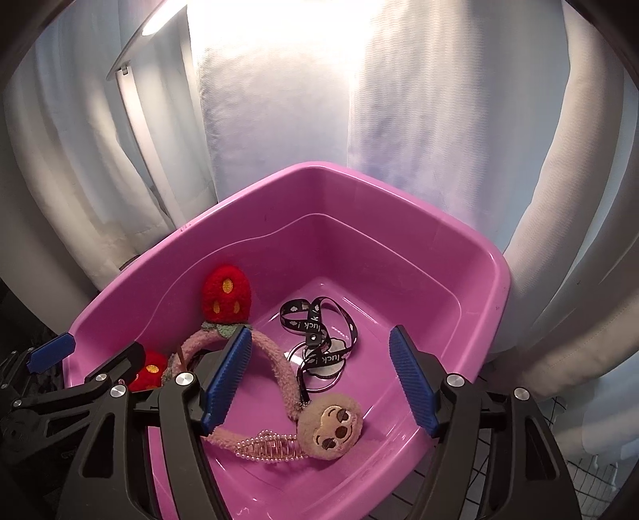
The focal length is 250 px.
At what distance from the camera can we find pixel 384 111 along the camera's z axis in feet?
0.594

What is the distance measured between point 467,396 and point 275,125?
1.025 ft

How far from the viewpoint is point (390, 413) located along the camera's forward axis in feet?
0.822

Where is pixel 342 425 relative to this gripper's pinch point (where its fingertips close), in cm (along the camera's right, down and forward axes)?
(2.1, 11.0, 7.4)

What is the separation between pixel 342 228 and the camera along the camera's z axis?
29.8 centimetres

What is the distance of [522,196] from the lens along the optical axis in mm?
139

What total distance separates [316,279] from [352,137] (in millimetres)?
220

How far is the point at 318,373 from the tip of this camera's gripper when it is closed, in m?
0.190

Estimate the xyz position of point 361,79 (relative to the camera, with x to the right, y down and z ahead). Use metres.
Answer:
(0.038, -0.173, 0.168)

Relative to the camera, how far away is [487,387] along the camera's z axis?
0.857ft

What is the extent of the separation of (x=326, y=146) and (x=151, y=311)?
0.951 ft

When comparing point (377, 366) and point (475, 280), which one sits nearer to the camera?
point (475, 280)

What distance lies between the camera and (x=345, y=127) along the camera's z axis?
0.892 ft

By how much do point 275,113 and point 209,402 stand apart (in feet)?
0.965

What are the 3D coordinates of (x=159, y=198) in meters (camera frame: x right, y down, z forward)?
(-0.304, -0.141, 0.383)

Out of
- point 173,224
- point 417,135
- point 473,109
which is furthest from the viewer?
point 173,224

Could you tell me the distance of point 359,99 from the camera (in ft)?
0.618

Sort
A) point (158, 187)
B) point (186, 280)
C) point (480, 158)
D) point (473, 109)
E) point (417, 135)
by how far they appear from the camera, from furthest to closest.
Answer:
point (158, 187), point (186, 280), point (417, 135), point (480, 158), point (473, 109)

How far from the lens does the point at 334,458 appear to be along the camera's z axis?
0.641 ft

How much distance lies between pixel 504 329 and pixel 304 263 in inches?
10.95

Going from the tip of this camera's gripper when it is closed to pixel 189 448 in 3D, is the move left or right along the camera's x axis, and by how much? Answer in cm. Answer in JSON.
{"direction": "left", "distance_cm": 3.6}

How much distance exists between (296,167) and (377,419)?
31.1 cm

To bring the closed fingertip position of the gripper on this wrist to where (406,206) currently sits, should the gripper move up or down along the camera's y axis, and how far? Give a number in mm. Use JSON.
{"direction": "up", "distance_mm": 100}

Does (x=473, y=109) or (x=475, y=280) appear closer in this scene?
(x=473, y=109)

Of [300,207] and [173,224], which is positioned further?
[173,224]

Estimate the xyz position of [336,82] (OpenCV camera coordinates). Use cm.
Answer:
(2.1, -22.6, 22.8)

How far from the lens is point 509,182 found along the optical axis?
0.458ft
